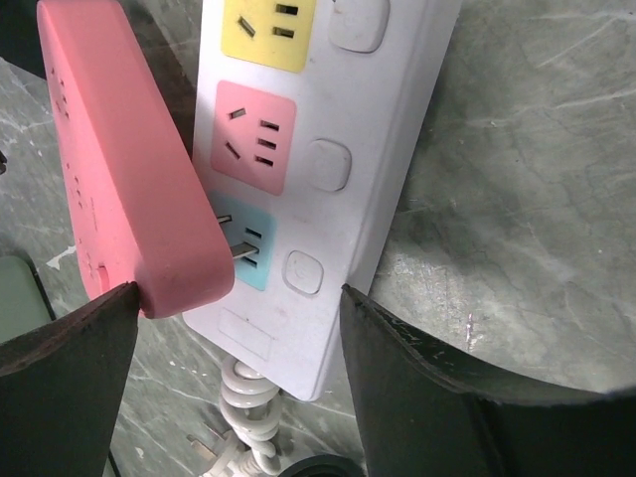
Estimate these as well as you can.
Swinging the camera right or left: which one points it more at the pink block @ [150, 240]?
Left
Suppose an object were set at the exact midpoint of the pink block @ [150, 240] and the white power strip. Would it show up right of the pink block @ [150, 240] in the image?
Yes
